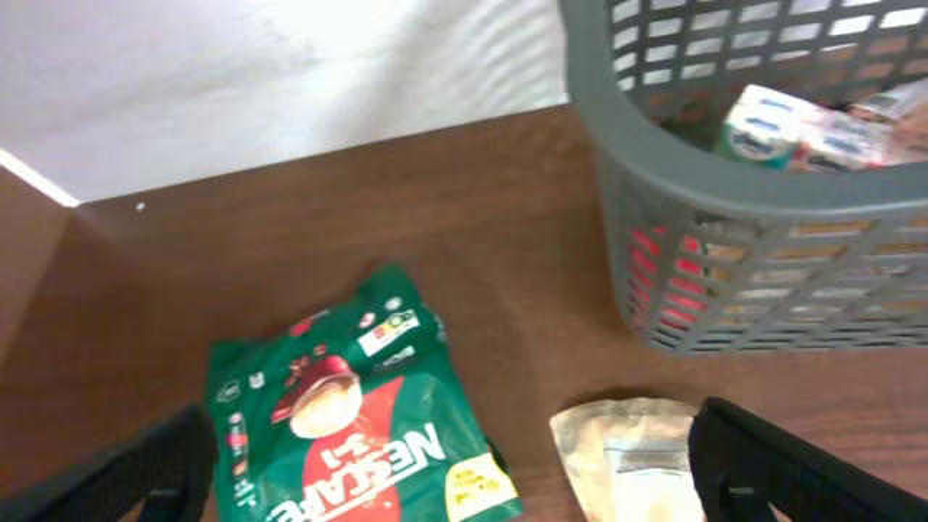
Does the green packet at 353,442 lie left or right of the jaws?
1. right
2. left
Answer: 2
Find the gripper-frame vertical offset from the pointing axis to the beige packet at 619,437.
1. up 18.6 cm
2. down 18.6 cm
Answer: 2
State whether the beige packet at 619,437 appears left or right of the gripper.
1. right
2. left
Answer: 1
